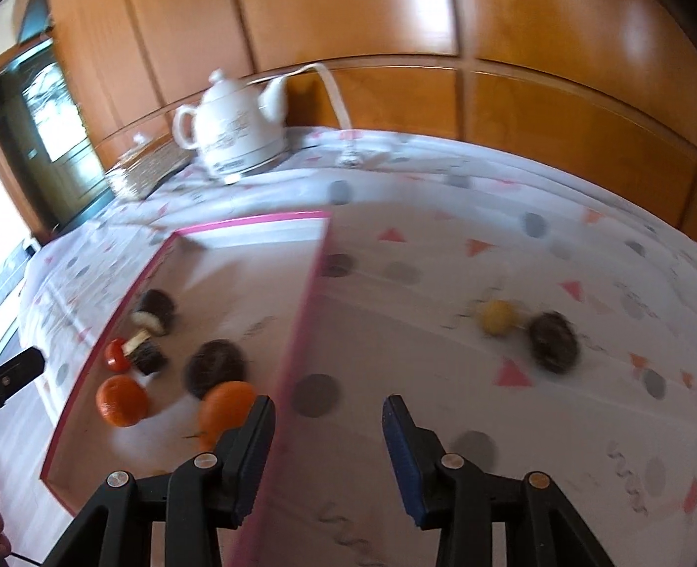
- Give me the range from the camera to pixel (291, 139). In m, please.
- 0.500 m
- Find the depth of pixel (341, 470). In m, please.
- 0.142 m
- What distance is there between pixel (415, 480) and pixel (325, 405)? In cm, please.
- 11.2 cm
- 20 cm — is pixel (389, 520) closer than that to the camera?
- yes
